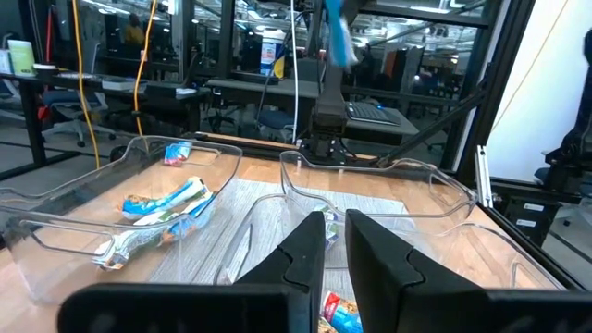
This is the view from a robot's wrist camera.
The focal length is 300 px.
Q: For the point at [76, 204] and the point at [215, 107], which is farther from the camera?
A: I'd go with the point at [215, 107].
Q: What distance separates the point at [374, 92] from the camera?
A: Around 3.34 m.
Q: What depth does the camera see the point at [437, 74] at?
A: It's about 3.22 m away.
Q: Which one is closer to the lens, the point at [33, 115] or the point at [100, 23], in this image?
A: It looks like the point at [33, 115] is nearer.
